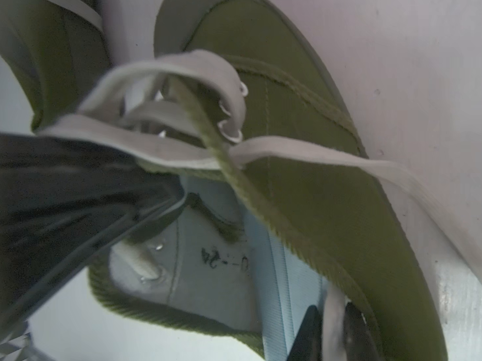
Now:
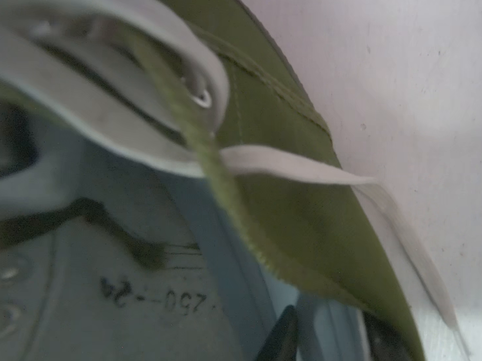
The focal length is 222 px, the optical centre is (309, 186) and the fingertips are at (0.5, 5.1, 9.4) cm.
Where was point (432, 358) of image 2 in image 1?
[468, 311]
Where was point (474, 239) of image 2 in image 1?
out of view
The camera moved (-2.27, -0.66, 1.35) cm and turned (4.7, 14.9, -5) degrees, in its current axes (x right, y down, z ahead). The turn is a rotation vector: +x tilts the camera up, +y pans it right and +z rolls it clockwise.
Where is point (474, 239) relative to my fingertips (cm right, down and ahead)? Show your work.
Same point in image 1: out of view, so can't triangulate
Depth by eye ≈ 11.9 cm
Right of the camera = (x − centre x) × depth ÷ focal length = (474 − 309) × 11.9 ÷ 222 = 8.8 cm
Down from the camera = (y − centre y) × depth ÷ focal length = (239 − 186) × 11.9 ÷ 222 = 2.8 cm
Offset = (right, down, depth) − fingertips = (8.8, 2.8, 11.9) − (0.5, 5.1, 9.4) = (8.3, -2.3, 2.5) cm
Is that point where the fingertips would close? no
